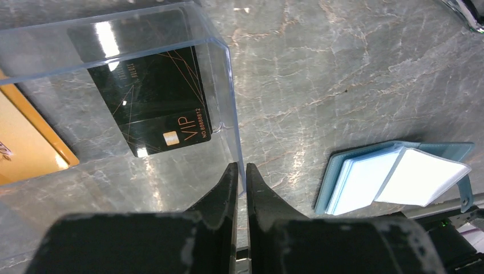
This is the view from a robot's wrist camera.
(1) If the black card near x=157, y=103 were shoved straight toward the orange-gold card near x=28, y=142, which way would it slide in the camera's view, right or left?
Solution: left
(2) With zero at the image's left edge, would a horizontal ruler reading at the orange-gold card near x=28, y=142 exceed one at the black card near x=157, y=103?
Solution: no
